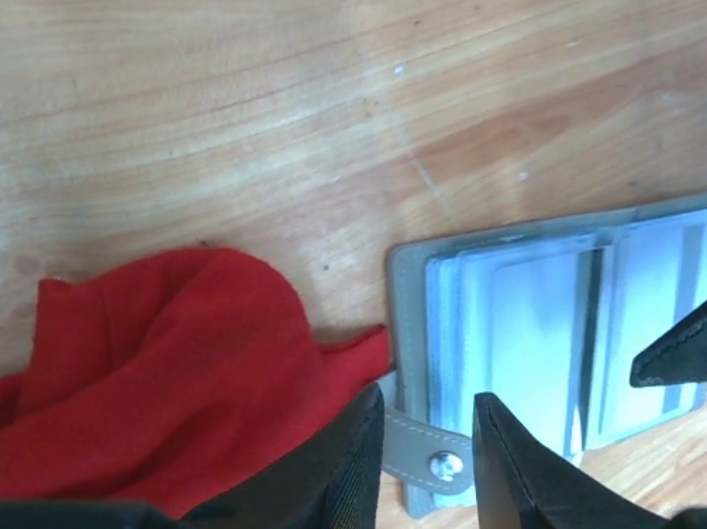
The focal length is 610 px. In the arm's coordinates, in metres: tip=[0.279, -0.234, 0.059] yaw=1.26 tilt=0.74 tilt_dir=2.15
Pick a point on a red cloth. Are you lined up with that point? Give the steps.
Red cloth: at (180, 383)
Where the gripper would land if lowered vertically: (357, 341)
Gap right in the picture: about -0.054 m
Gap up in the picture: about 0.007 m, after correcting for the viewing angle (in raw pixels, the point is below the landing spot)
Picture right, in the arm's axes = (cos(yaw), sin(yaw)) = (cos(1.26), sin(1.26)) = (0.306, 0.952)
Picture up, in the arm's axes = (-sin(yaw), cos(yaw)) = (-0.952, 0.306)
Move = gap right * picture right + gap up * picture up = -0.054 * (0.306, 0.952) + 0.007 * (-0.952, 0.306) = (-0.023, -0.049) m
Target = tip + move = (0.279, -0.234) + (-0.023, -0.049) = (0.256, -0.283) m
Distance to move = sqrt((-0.023)^2 + (-0.049)^2) = 0.054 m
Lined up (within 0.02 m)? 0.054 >= 0.02, so no
